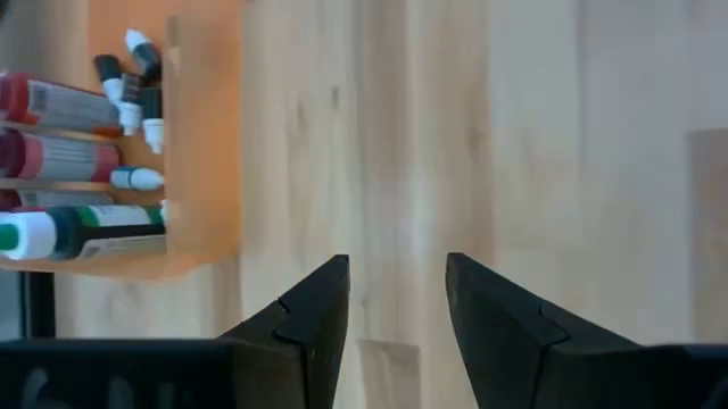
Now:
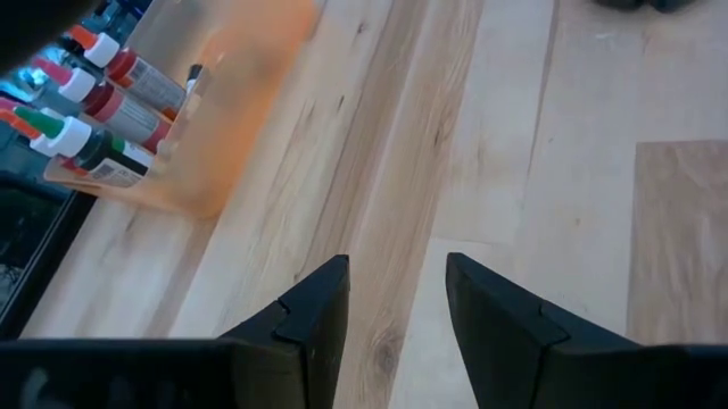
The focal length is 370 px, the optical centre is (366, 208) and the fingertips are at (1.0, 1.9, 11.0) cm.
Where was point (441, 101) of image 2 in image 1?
[465, 93]
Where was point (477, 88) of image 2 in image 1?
[503, 71]
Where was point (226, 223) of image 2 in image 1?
[254, 254]
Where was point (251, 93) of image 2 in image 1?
[216, 89]
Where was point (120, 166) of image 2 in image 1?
[106, 240]
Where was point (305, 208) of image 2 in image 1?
[343, 226]
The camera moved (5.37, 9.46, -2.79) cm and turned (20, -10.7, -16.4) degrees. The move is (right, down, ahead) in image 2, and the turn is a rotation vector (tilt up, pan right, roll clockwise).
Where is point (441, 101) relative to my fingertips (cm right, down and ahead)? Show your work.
Match in image 1: (465, 93)
Lens distortion: small
With the camera's turn undone = (465, 93) rotated by (-20, 10.7, 16.4) degrees = (551, 265)
Disparity in y = 265 - 101 = 164 px
Pixels from centre = 265 - 208 = 57 px
Depth = (focal length · move down - pixels from centre · move ahead) / disparity = (370 · 9.46 - 57 · (-2.79)) / 164 = (3500.2 - (-159.03)) / 164 = 3659.23 / 164 = 22.3 cm
Right of the camera = (x - centre x) · depth / focal length = (441 - 366) · 22.3 / 370 = 4.5 cm
Down from the camera = (y - centre y) · depth / focal length = (101 - 208) · 22.3 / 370 = -6.4 cm
From the fingertips = (right, down, depth) - fingertips = (4.5, -6.4, 22.3) - (1.0, 1.9, 11.0) = (3.5, -8.3, 11.3) cm
If I closed now, would that point be between the fingertips? no
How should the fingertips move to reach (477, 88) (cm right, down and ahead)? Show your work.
Match in image 1: (503, 71)
Lens distortion: small
With the camera's turn undone = (503, 71) rotated by (-20, 10.7, 16.4) degrees = (596, 254)
Disparity in y = 254 - 88 = 166 px
Pixels from centre = 254 - 208 = 46 px
Depth = (focal length · move down - pixels from centre · move ahead) / disparity = (370 · 9.46 - 46 · (-2.79)) / 166 = (3500.2 - (-128.34)) / 166 = 3628.54 / 166 = 21.9 cm
Right of the camera = (x - centre x) · depth / focal length = (477 - 366) · 21.9 / 370 = 6.6 cm
Down from the camera = (y - centre y) · depth / focal length = (88 - 208) · 21.9 / 370 = -7.1 cm
From the fingertips = (right, down, depth) - fingertips = (6.6, -7.1, 21.9) - (1.0, 1.9, 11.0) = (5.6, -9.0, 10.9) cm
If I closed now, would that point be between the fingertips? no
